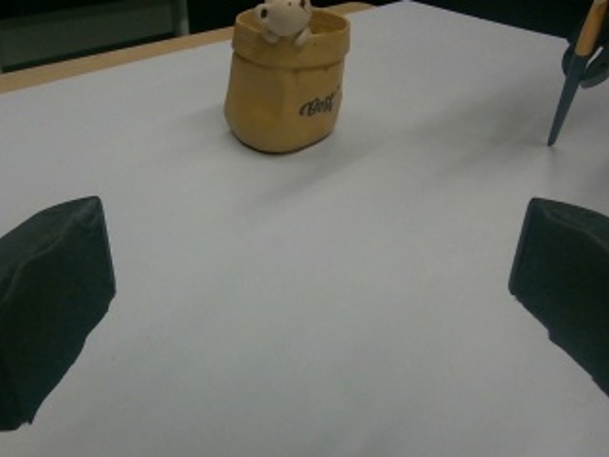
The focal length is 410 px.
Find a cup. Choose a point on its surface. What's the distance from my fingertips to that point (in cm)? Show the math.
Where the fingertips would meet: at (318, 236), depth ≈ 11.2 cm
Cup: at (288, 80), depth ≈ 25.7 cm
Ahead = object depth - fingertip depth = 25.7 - 11.2 = 14.5 cm
Right of the fingertips ≈ -0.6 cm
Down from the fingertips ≈ -9.4 cm
Distance = √(ahead² + right² + down²) = √(14.5² + (-0.6)² + (-9.4)²) = 17.3 cm
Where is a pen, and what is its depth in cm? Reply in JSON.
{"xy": [566, 94], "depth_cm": 26.3}
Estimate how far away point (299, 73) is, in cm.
25.6
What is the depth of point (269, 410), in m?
0.155
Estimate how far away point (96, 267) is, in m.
0.075
